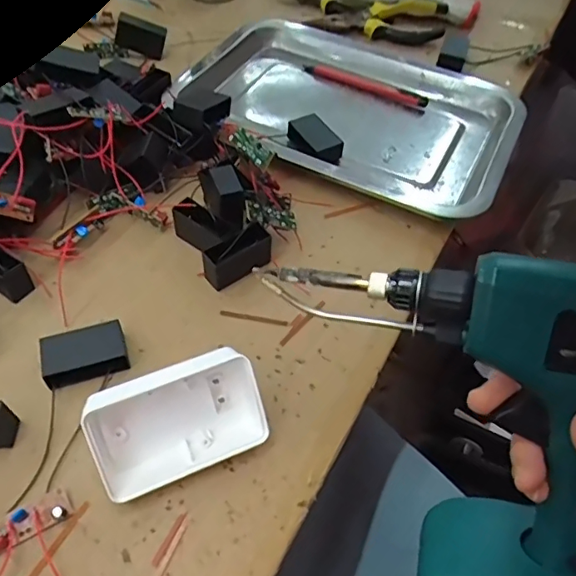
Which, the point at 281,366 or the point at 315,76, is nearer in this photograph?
the point at 281,366

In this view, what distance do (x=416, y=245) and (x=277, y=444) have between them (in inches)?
7.84

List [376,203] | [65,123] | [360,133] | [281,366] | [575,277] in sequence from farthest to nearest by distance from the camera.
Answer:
1. [360,133]
2. [376,203]
3. [65,123]
4. [281,366]
5. [575,277]

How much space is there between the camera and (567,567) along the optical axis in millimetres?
252

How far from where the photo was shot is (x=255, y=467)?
0.301 meters

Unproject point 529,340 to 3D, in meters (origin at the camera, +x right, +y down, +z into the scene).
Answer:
(0.102, 0.022, 0.221)

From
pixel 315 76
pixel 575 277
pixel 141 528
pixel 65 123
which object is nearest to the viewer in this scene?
pixel 575 277

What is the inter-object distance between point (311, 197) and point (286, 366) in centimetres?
15.7

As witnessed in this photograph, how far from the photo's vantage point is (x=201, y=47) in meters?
0.578

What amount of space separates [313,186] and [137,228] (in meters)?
0.146

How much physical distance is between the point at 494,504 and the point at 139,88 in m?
0.426

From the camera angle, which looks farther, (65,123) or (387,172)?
(387,172)

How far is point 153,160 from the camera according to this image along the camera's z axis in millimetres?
416

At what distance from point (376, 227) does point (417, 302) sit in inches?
7.89

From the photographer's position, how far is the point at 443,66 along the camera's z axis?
571mm

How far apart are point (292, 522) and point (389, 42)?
54.1 cm

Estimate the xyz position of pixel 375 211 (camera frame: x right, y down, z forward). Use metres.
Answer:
(0.072, -0.063, 0.433)

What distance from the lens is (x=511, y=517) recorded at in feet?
0.939

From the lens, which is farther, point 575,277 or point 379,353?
point 379,353

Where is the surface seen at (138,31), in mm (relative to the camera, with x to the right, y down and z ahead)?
(-155, -267, 548)

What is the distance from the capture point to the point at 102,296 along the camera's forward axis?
0.367 metres

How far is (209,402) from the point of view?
306mm

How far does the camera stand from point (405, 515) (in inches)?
18.74
